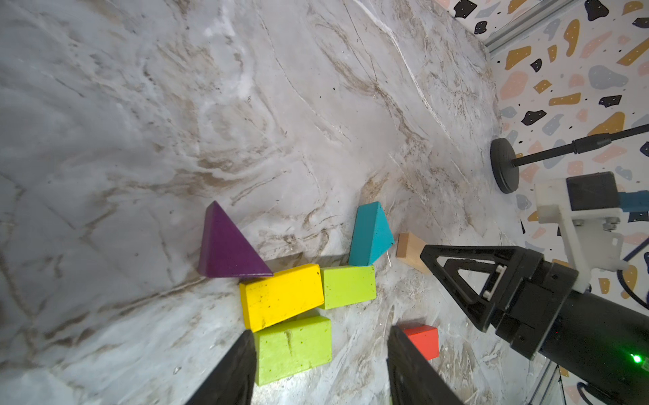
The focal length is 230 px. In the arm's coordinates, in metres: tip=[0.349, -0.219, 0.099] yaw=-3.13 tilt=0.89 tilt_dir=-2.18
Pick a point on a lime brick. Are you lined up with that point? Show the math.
Lime brick: pixel (293, 350)
Spot straight below the gripper: (259, 310)
Gap right in the image ≈ 0.027 m
Gap up in the image ≈ -0.028 m
Image right, in the arm's axes = (cos(yaw), sin(yaw)) = (cos(-3.13), sin(-3.13)) = (-1.000, -0.012)
Image up, in the arm's axes = (-sin(yaw), cos(yaw)) = (0.012, -1.000)
Move = gap right × image right + gap up × image up = 0.027 × (-1.000, -0.012) + (-0.028) × (0.012, -1.000) = (-0.027, 0.028) m
New position = tip + move = (0.349, -0.219) + (-0.027, 0.028) = (0.322, -0.191) m
Distance to move = √((-0.027)² + 0.028²) = 0.039 m
Lined up (within 0.02 m)? 0.039 ≥ 0.02, so no
